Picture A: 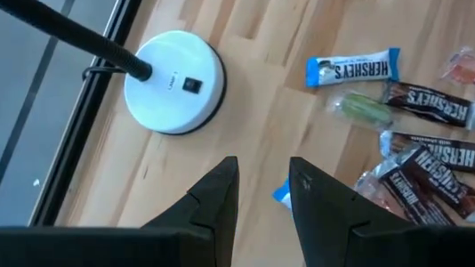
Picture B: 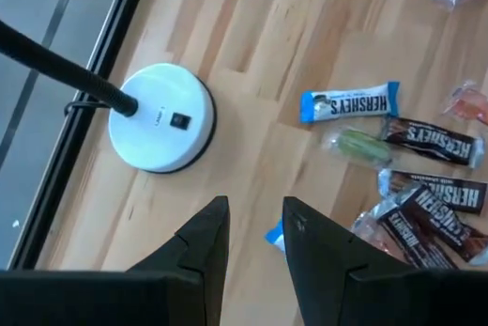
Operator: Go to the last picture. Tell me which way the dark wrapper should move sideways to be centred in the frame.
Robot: left
